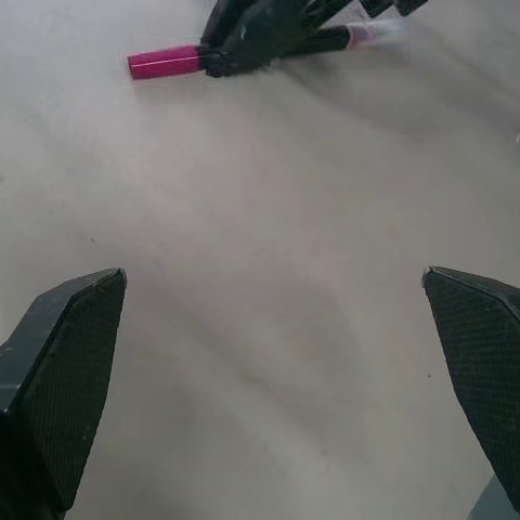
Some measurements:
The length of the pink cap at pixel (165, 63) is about 32 millimetres.
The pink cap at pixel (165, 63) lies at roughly 182 millimetres from the camera.
